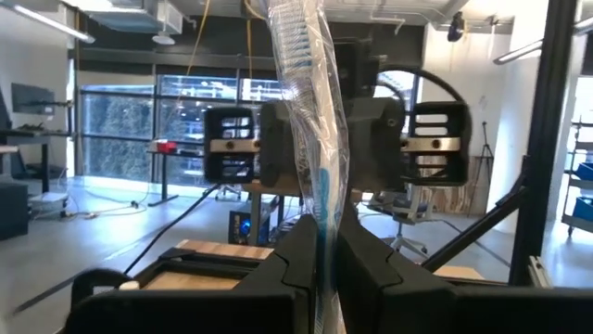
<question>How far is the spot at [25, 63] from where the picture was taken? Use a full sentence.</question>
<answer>The spot at [25, 63] lies at roughly 3.95 m from the camera.</answer>
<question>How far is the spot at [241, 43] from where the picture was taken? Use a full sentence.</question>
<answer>The spot at [241, 43] lies at roughly 4.61 m from the camera.</answer>
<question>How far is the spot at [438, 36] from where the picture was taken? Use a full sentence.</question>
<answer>The spot at [438, 36] lies at roughly 4.10 m from the camera.</answer>
